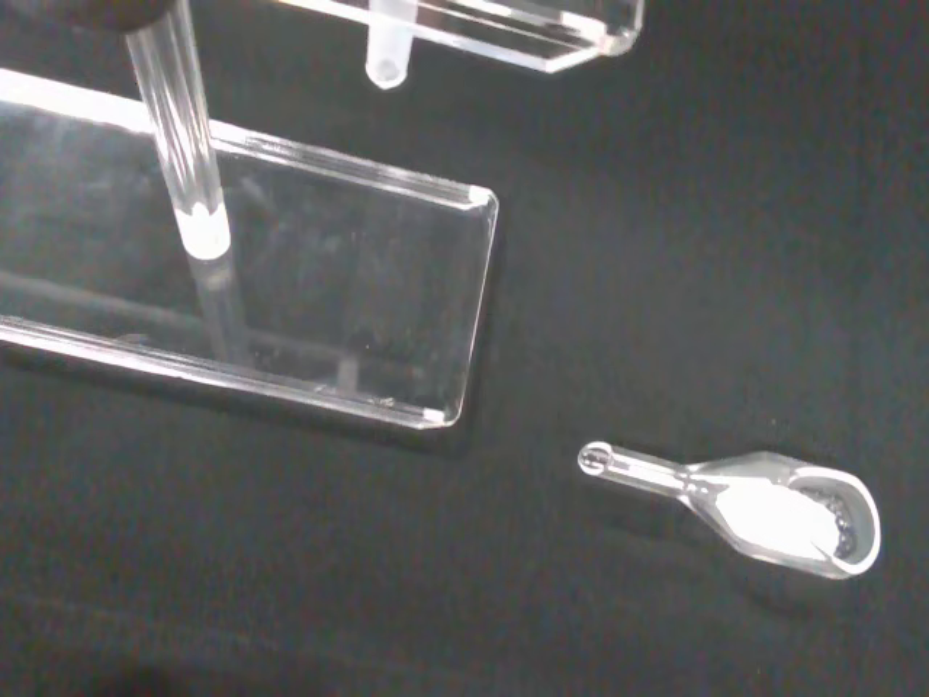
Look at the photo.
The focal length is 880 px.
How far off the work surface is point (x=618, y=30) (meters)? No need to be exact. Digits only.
0.19
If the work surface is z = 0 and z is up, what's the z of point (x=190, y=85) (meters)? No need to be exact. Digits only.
0.10
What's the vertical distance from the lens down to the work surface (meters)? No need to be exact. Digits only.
0.30
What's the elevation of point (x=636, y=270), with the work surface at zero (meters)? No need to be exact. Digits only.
0.00
